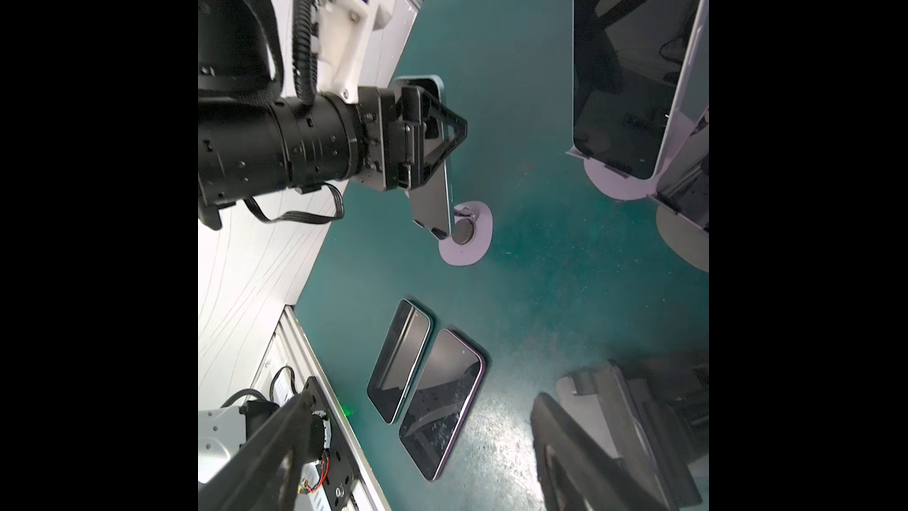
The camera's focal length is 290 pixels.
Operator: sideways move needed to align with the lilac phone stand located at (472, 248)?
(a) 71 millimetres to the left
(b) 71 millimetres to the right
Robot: (b) 71 millimetres to the right
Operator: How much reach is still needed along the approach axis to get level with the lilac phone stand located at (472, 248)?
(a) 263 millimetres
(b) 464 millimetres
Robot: (a) 263 millimetres
